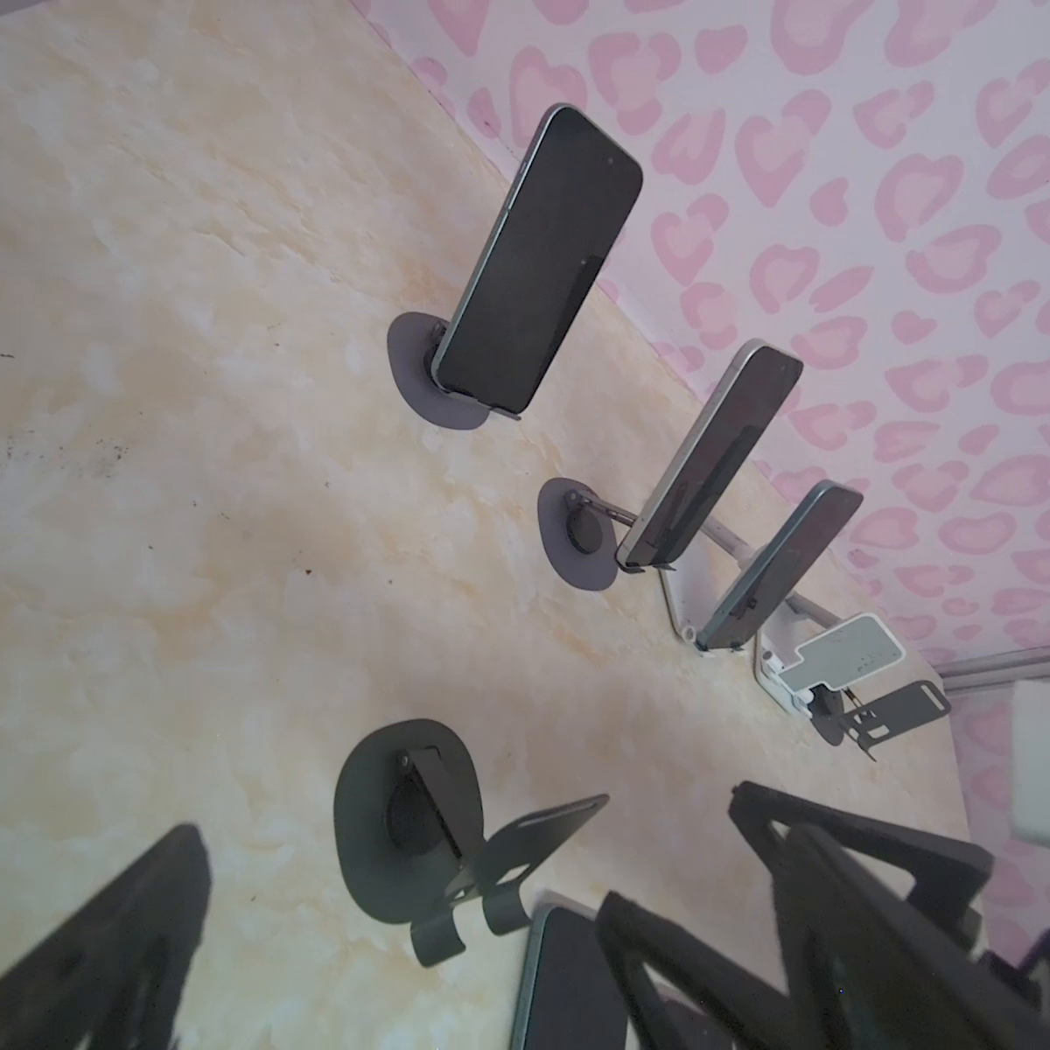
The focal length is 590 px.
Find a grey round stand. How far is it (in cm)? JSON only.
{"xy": [415, 333], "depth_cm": 39.9}
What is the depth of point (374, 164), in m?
0.43
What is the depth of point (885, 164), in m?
0.48
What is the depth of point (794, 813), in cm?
22.1
